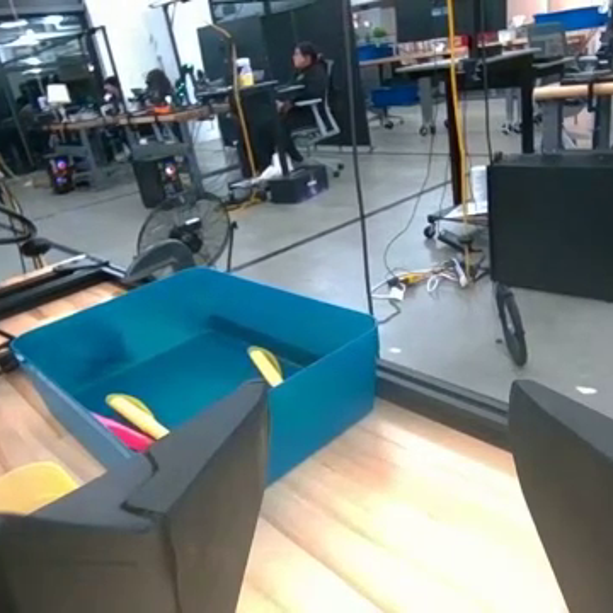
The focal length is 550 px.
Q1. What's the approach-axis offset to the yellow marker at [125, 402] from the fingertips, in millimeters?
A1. about 281 millimeters

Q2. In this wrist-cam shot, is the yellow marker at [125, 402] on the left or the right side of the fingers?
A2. left

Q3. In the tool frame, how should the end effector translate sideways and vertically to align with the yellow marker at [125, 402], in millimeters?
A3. left by 179 millimeters, down by 162 millimeters

